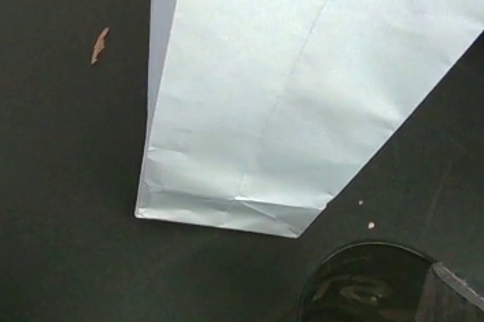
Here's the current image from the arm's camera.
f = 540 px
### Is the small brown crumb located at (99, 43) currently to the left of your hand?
Yes.

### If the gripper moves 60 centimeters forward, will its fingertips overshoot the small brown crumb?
Yes.

